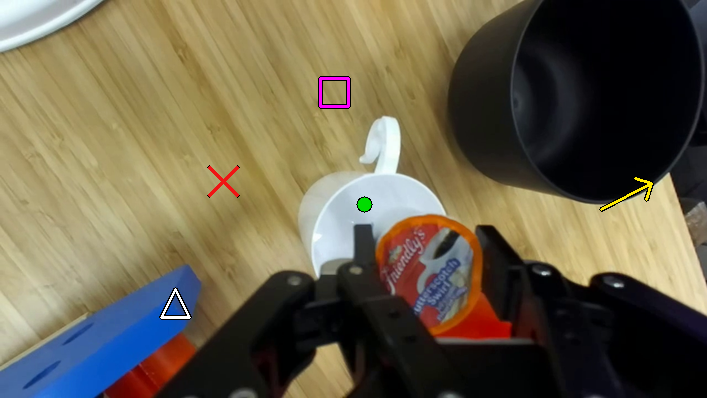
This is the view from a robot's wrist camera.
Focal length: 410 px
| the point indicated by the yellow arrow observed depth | 9.2 in |
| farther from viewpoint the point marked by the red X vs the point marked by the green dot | the point marked by the red X |
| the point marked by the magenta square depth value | 10.6 in |
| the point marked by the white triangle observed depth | 7.0 in |
